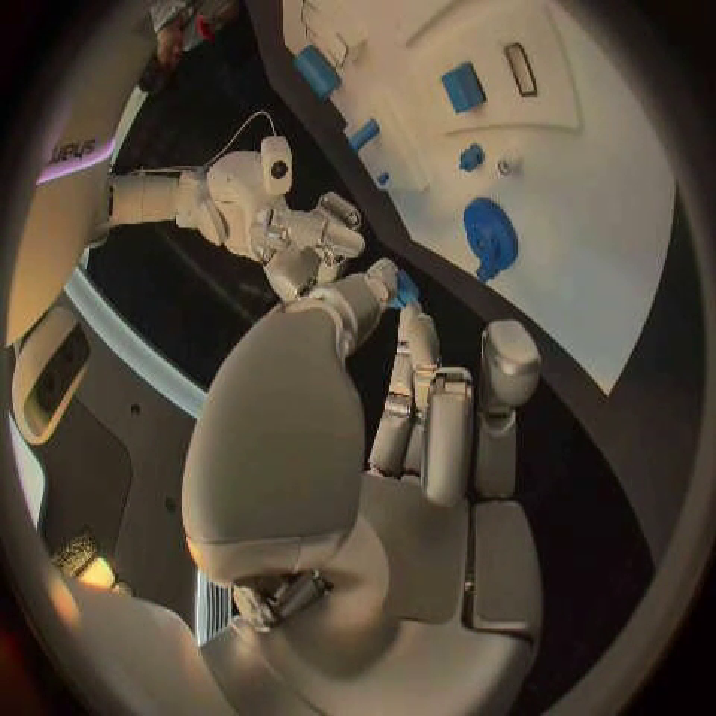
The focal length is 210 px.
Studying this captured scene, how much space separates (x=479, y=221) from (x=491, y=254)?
26 millimetres

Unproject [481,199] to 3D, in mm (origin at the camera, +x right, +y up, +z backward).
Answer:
(111, 116, -139)

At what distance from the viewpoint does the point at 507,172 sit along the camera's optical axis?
85 mm

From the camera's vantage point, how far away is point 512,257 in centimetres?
13.8

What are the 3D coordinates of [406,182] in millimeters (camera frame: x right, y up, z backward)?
(63, 186, -221)

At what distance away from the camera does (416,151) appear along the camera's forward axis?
0.17m

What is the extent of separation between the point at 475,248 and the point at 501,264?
3.0cm

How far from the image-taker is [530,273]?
135mm

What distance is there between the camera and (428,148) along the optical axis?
0.15 meters

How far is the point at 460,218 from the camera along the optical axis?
0.19m

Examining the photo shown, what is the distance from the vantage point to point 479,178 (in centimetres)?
12.5

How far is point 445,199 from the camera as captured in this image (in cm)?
19.1

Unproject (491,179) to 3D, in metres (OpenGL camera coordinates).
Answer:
(0.106, 0.114, -0.114)

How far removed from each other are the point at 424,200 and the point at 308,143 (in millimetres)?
486

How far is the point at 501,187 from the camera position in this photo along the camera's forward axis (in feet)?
0.36
